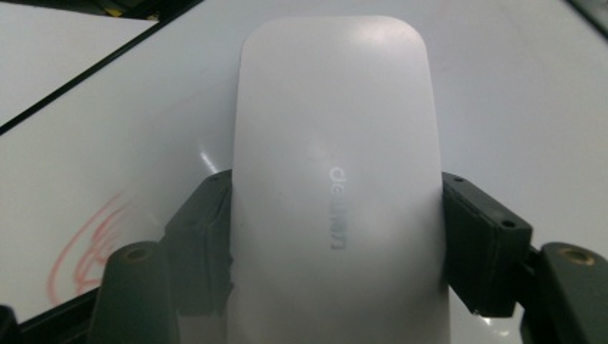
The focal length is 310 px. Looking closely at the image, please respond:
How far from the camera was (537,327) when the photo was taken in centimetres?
6.3

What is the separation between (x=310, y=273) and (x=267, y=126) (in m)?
0.04

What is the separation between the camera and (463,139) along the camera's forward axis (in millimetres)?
123

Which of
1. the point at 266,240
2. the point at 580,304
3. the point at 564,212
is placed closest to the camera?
the point at 580,304

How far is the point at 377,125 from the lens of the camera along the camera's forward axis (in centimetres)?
9.1

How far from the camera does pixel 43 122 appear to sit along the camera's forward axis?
0.410 feet

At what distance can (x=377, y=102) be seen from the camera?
9.3 centimetres

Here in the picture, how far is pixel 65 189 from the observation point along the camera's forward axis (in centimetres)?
12.1

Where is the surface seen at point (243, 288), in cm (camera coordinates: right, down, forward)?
(-1.6, 3.2, 8.5)

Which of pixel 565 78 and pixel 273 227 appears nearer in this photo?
pixel 273 227

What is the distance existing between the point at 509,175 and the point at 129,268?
0.428ft

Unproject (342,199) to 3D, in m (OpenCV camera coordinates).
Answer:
(0.011, 0.008, 0.085)

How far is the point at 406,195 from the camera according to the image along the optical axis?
0.283ft

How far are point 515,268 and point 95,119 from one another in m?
0.15

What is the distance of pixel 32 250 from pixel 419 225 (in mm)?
139

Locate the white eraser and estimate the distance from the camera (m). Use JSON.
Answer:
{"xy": [337, 187], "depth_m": 0.086}

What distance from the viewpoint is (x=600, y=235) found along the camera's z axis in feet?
0.38

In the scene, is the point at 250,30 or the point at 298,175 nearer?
the point at 298,175
